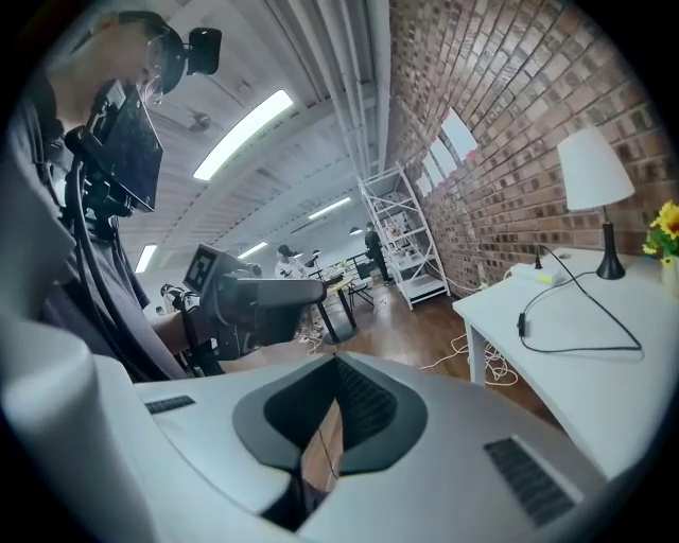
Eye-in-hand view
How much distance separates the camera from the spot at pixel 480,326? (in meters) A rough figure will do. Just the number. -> 0.31
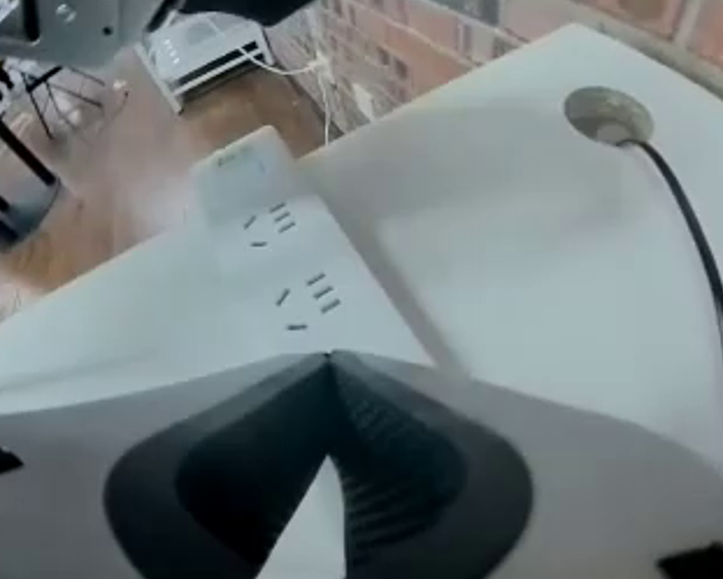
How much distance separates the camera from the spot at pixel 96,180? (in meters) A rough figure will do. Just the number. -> 1.40
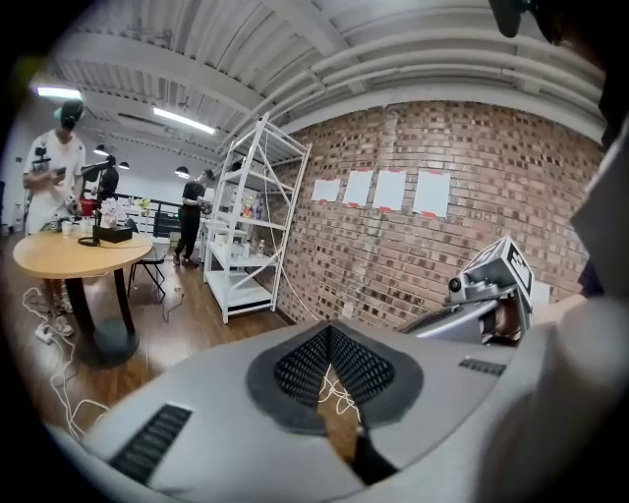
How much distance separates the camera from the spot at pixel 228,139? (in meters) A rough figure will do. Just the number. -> 2.39
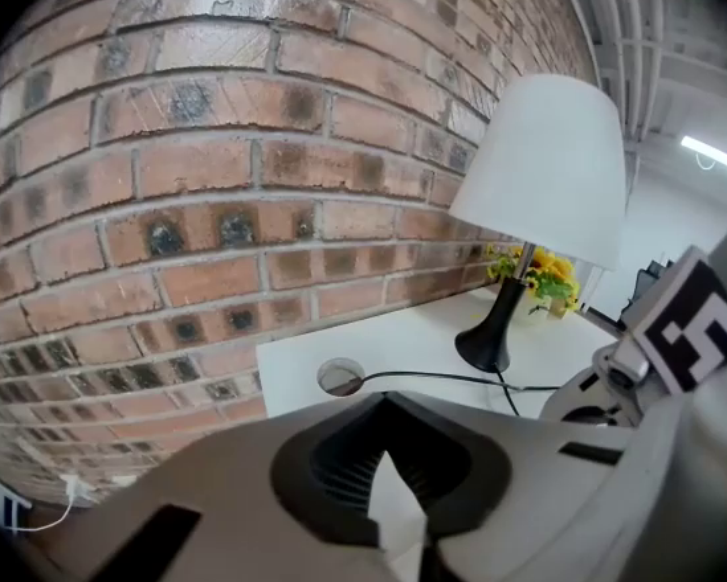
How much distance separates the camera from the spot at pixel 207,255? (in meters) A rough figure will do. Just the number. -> 0.18
